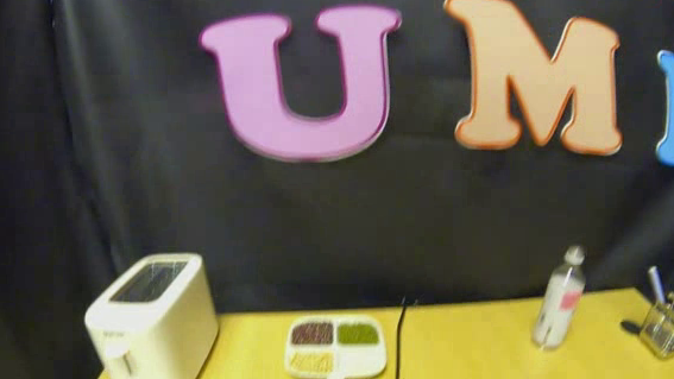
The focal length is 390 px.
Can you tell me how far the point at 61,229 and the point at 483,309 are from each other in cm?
80.7

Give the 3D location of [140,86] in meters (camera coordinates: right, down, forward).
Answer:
(-0.314, -0.218, 0.565)

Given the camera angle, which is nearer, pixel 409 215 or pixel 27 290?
pixel 27 290

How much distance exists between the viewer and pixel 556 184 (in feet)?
2.01

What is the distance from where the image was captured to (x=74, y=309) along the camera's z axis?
0.50 m

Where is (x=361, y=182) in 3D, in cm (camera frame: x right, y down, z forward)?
(4.1, -1.4, 61.9)

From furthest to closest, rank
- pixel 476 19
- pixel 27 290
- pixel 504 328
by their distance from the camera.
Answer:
pixel 504 328
pixel 476 19
pixel 27 290

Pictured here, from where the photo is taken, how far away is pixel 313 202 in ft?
2.06

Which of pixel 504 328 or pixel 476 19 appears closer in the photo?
pixel 476 19

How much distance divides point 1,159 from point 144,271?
32.3cm

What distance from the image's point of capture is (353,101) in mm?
580

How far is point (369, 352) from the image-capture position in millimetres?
549

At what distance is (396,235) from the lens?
64.9 centimetres

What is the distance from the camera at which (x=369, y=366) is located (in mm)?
512

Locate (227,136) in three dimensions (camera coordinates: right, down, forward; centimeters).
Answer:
(-17.0, -10.3, 59.2)

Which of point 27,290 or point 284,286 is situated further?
point 284,286

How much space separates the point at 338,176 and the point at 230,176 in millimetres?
176

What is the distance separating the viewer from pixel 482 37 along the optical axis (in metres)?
0.53

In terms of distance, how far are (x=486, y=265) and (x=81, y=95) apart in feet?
2.69

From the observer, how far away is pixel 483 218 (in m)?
0.63

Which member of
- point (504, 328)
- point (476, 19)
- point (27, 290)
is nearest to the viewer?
point (27, 290)

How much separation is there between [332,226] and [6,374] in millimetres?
582

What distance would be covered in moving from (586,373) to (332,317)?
0.48 m
